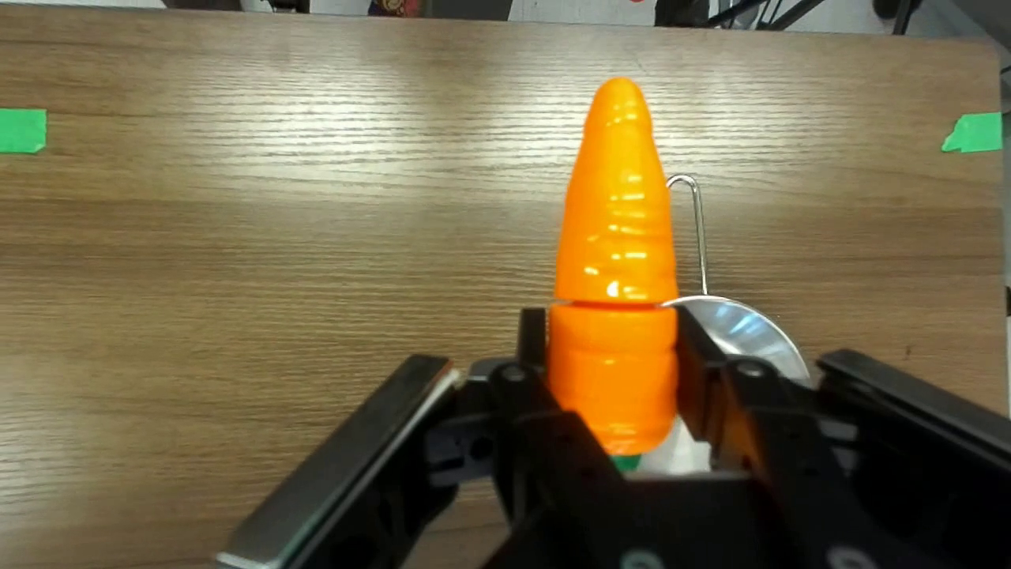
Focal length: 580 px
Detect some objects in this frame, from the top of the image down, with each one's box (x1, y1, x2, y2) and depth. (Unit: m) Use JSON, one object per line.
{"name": "green tape", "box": [941, 113, 1003, 153], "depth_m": 0.375}
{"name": "metal strainer", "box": [667, 175, 812, 386], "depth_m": 0.342}

